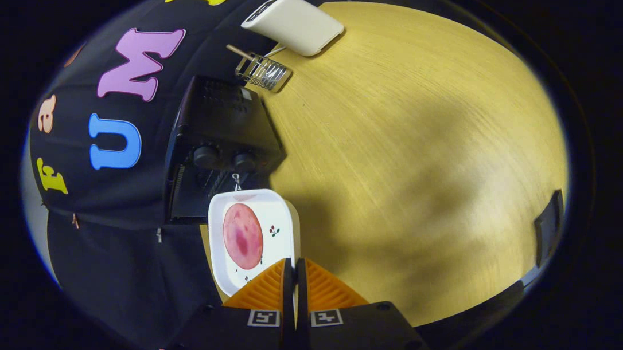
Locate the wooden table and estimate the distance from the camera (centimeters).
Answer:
(414, 160), 18.9 centimeters

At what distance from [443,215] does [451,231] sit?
0.075 feet

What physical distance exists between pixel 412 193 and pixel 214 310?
0.21 meters

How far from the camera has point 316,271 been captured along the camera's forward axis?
0.12 m

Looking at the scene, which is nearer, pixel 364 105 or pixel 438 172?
pixel 438 172

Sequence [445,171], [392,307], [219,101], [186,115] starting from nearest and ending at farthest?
[392,307], [445,171], [186,115], [219,101]

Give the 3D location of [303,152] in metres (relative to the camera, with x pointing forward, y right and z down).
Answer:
(0.311, -0.013, -0.044)

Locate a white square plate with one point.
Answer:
(277, 211)

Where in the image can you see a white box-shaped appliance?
(293, 23)

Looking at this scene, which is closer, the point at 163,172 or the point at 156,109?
the point at 156,109

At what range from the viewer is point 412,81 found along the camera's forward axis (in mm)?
189

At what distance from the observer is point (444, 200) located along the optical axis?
160 millimetres

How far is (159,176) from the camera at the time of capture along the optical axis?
736mm

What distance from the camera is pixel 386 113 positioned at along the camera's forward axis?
0.21 meters

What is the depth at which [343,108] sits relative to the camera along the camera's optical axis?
0.26 metres

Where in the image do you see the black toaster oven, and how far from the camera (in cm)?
[219, 120], 25.5 cm

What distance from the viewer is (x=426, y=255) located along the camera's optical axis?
16.2 centimetres

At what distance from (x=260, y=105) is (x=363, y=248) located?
0.37 m

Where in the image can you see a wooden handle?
(237, 50)

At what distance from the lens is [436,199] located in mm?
167

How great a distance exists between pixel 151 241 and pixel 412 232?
108.6 centimetres

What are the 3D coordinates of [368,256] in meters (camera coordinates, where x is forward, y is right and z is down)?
(0.211, 0.075, 0.118)
